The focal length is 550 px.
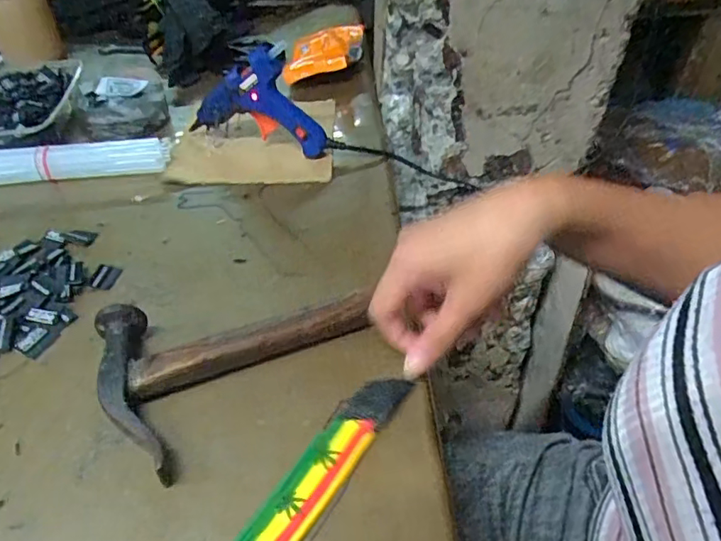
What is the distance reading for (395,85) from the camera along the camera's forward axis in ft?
1.925

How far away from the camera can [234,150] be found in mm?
551

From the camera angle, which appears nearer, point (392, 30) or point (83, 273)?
point (83, 273)

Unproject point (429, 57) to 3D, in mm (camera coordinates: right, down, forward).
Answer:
(62, -194, 510)

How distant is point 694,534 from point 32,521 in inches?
11.75

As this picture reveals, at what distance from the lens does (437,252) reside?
0.318 meters

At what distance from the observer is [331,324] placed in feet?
1.185

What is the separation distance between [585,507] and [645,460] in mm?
217

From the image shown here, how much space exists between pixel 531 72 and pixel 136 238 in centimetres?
37.5

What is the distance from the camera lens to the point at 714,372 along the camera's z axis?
20.1 cm

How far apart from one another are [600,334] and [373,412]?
51.9 cm

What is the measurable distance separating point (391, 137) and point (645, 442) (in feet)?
1.538

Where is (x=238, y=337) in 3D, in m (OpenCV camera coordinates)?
(-0.078, 0.043, 0.348)

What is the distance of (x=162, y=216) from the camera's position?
47.1 centimetres

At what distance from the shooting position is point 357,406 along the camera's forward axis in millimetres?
327

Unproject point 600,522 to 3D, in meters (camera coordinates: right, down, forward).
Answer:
(0.131, 0.139, 0.314)

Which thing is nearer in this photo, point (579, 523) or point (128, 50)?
point (579, 523)

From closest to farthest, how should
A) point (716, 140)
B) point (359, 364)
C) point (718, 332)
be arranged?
point (718, 332) < point (359, 364) < point (716, 140)

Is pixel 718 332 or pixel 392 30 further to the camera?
pixel 392 30

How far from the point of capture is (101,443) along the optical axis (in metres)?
0.312

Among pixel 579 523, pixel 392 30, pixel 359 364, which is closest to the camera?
pixel 359 364

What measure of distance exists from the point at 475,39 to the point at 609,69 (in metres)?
0.128

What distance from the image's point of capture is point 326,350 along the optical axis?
1.207ft
